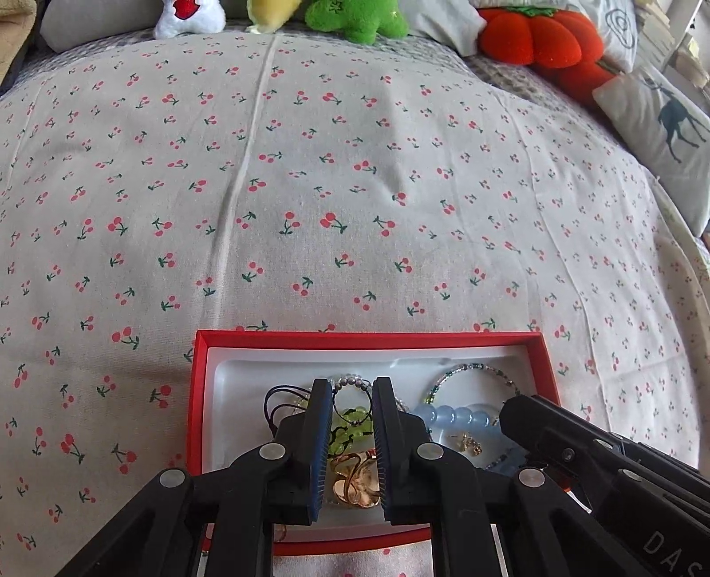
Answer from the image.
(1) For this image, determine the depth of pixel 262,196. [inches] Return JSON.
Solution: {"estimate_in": 8.9}
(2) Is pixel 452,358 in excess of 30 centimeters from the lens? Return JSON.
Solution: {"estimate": false}
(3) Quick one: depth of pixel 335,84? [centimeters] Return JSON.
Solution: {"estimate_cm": 28.1}
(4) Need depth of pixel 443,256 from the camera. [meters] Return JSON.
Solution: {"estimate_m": 0.244}
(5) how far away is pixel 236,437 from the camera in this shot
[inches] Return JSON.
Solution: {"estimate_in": 5.0}
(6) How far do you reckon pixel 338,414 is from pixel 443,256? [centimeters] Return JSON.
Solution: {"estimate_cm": 15.3}
